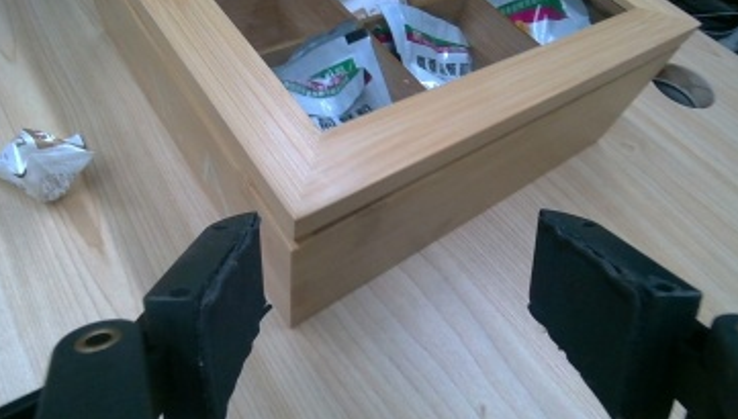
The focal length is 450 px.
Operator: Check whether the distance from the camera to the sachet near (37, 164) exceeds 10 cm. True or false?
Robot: True.
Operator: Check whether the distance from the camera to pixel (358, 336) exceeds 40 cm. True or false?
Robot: False.
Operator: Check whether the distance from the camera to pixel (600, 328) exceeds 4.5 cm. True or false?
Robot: True.
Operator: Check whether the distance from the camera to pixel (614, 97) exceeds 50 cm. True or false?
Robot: False.
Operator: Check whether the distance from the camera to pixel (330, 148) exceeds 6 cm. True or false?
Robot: True.
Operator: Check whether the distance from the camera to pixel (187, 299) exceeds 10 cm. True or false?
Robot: False.
